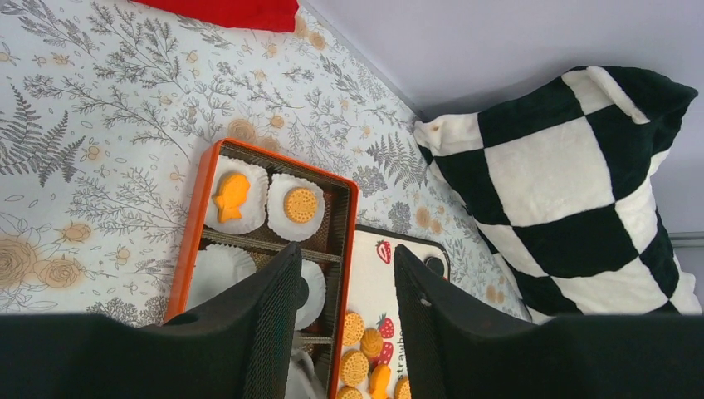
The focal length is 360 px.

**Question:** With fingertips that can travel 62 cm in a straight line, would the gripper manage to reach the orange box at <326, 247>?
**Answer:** yes

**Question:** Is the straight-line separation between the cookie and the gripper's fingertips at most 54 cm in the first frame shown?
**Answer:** yes

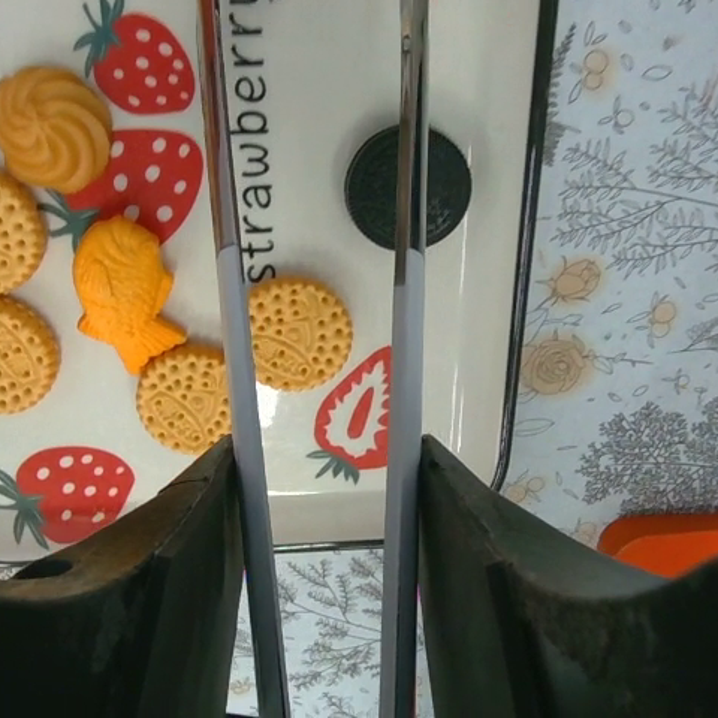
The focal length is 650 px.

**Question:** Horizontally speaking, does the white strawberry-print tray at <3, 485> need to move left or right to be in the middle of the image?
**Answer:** right

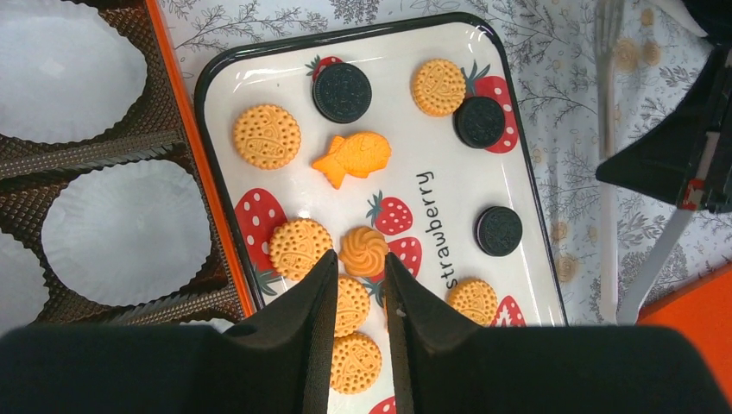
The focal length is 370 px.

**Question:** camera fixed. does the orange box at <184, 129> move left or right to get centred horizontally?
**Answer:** right

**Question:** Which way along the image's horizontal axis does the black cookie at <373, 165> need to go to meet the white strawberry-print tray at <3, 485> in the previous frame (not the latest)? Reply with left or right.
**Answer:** left

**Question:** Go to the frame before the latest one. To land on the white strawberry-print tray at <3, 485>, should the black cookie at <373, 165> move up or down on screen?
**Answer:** down

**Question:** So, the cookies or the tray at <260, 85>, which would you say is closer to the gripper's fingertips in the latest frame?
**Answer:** cookies

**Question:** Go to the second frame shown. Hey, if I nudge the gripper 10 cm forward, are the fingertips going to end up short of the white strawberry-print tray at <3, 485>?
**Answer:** no

